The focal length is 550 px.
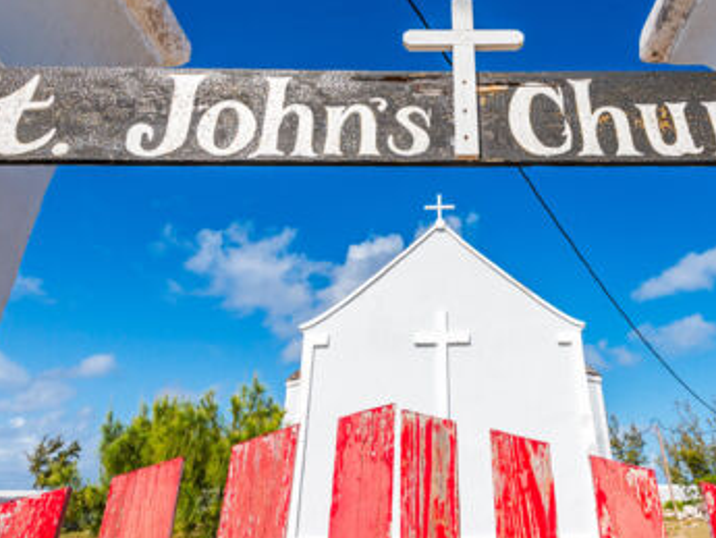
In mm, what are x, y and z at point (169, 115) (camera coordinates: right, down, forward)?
(-571, -485, 1772)

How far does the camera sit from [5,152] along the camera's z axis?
174 cm

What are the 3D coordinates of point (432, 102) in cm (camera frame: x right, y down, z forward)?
(24, -53, 170)

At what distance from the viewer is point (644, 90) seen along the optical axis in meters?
1.61

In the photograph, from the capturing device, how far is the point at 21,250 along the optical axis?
99.1 inches

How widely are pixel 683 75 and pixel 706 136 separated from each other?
236 millimetres

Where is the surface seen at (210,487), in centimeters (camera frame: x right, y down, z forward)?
(-201, 305, 868)

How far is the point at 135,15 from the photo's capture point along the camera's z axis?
2.98 m

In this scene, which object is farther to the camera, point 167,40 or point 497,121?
point 167,40

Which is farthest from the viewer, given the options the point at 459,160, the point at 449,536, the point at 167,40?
the point at 167,40

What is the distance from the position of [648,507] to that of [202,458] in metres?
8.52

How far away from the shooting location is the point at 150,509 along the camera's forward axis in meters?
1.11

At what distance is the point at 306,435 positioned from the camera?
34.4ft

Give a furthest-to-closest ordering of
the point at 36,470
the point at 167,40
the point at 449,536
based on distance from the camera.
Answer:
the point at 36,470, the point at 167,40, the point at 449,536

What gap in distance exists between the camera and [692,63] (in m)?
2.65

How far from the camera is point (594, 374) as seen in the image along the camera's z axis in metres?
11.7

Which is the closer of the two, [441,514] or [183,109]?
[441,514]

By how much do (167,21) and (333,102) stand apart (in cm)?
193

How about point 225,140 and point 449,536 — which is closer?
point 449,536

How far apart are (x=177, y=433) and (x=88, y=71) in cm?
774

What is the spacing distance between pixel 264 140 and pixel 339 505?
3.50ft

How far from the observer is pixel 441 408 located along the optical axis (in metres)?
10.2

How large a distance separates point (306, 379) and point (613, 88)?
383 inches
